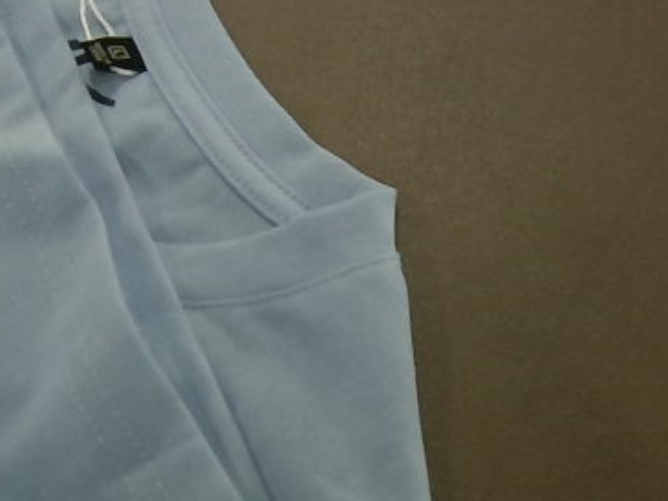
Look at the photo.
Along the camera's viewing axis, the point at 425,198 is 21cm out.
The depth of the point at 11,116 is 24cm.
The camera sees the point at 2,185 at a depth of 23cm.
